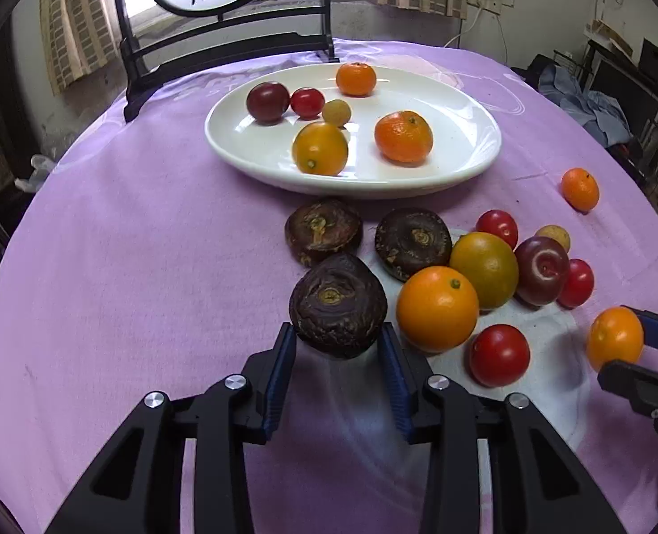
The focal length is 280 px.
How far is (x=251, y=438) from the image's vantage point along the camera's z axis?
0.07 meters

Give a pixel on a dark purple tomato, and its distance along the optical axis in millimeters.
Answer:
[542,271], 111 millimeters

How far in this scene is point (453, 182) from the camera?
138 millimetres

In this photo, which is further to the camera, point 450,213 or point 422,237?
point 450,213

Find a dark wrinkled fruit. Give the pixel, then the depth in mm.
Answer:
[338,311], 111 mm

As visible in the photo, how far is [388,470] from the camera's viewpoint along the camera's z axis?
0.296ft

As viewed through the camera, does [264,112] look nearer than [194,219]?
No

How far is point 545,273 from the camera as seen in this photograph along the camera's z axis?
11.0 cm

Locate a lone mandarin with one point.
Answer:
[579, 189]

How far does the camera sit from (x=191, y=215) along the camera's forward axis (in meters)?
0.17

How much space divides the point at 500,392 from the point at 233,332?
5.34 inches

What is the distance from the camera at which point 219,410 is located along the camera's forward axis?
2.53 inches

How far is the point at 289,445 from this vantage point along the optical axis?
0.10 meters

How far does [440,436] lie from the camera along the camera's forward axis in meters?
0.06

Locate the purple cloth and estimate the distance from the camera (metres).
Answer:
[139,260], 0.152 metres

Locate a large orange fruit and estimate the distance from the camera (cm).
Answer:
(436, 309), 9.8 cm

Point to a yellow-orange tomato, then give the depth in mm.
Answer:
(320, 148), 147 mm

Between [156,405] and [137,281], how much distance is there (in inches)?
4.42

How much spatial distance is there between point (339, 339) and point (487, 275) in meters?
0.07

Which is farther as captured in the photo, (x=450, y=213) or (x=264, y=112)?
(x=264, y=112)

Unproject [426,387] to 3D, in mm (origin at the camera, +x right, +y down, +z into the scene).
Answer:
(29, 37, 74)

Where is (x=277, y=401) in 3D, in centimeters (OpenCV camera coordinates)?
(-1.7, 4.3, 8.0)

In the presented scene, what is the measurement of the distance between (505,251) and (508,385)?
0.06 meters
